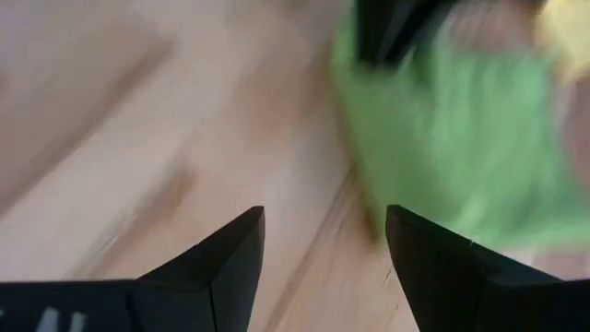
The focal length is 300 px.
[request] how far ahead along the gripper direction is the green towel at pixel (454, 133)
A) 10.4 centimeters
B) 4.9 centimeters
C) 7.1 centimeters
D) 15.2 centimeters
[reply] A
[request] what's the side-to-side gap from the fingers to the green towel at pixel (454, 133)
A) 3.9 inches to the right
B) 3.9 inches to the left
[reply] A
